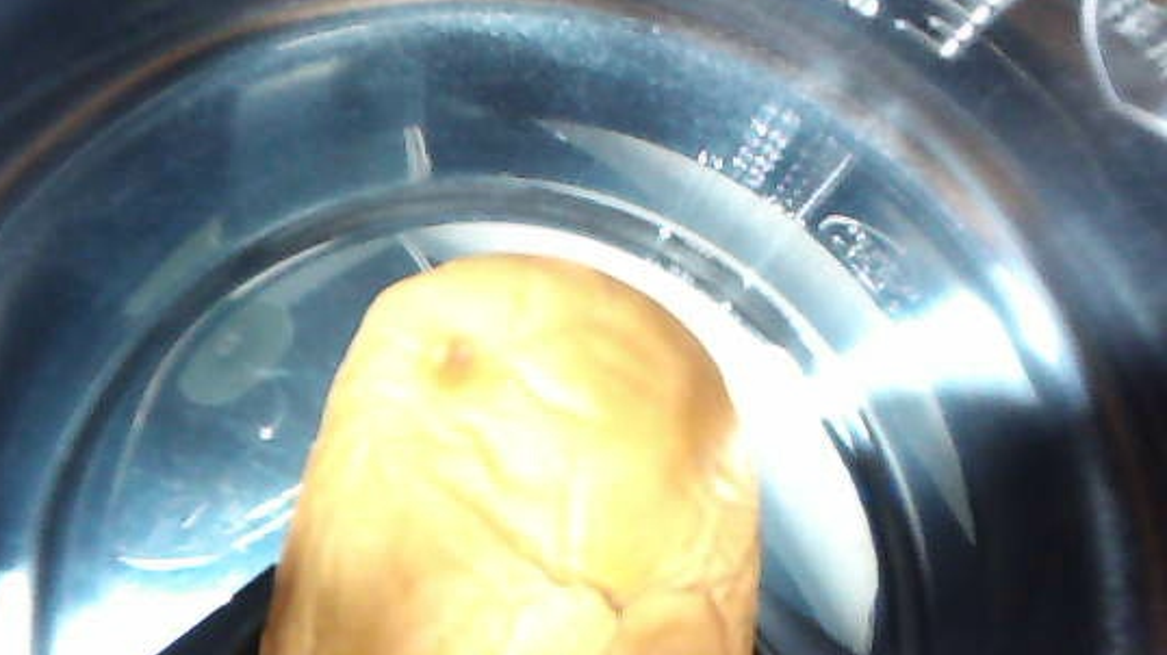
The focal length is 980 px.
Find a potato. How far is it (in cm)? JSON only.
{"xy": [506, 578], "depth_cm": 8.1}
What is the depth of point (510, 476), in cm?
8.3
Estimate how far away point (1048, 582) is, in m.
0.127
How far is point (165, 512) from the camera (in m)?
0.148
